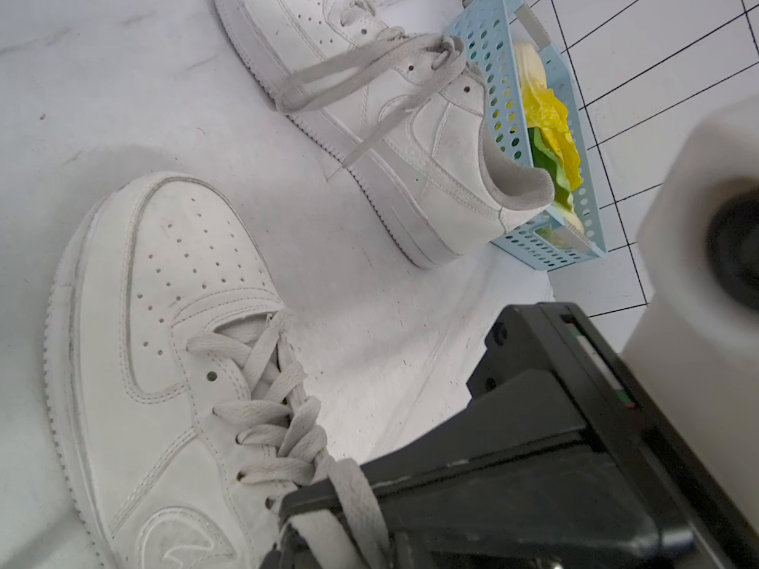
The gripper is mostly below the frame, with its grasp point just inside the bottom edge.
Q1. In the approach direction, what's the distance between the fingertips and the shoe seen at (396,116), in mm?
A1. Approx. 252 millimetres

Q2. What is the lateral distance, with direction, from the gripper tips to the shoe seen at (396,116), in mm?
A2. Right: 52 millimetres

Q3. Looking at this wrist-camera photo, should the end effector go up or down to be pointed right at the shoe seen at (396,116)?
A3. Up

